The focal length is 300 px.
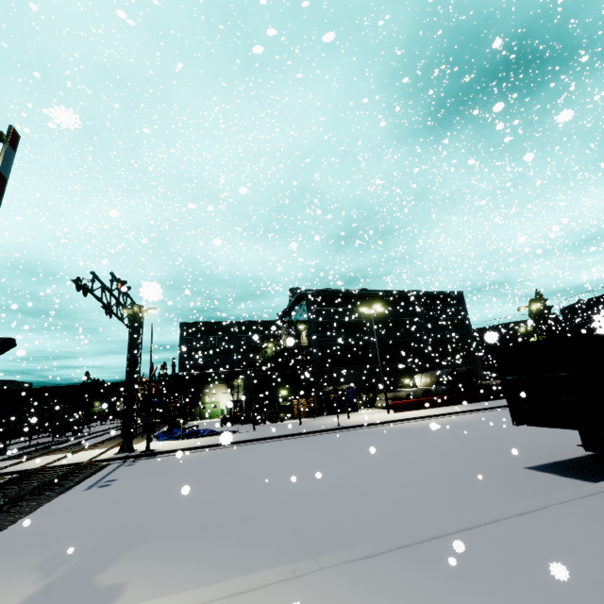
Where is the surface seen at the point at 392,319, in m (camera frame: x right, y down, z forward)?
(12.14, 2.35, 40.69)

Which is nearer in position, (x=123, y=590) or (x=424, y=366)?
(x=123, y=590)

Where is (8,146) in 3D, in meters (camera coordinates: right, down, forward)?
(-5.15, -2.72, 5.29)

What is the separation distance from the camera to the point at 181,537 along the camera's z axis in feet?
21.5

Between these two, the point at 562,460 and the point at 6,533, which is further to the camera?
the point at 562,460

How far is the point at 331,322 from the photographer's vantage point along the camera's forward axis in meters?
38.0

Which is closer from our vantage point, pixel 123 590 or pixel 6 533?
pixel 123 590

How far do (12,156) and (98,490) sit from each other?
11.4 m

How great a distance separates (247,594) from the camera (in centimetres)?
402

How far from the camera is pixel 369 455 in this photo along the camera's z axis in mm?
12695

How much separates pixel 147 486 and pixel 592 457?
15.0 m

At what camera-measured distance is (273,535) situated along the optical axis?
6.23 meters

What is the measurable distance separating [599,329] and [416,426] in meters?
20.7

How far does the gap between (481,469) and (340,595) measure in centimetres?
770

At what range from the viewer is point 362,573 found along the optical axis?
423 cm

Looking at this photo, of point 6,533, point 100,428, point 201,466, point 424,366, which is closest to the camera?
point 6,533

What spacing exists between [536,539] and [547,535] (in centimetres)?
25

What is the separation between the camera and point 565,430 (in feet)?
45.8

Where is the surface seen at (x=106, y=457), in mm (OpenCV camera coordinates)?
(-10942, 8675, 16875)

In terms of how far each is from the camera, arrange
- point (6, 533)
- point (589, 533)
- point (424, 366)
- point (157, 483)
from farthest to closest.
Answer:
point (424, 366), point (157, 483), point (6, 533), point (589, 533)

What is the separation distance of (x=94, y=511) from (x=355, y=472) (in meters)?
7.99

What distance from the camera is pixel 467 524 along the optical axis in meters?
5.29

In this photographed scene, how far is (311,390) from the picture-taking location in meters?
34.8
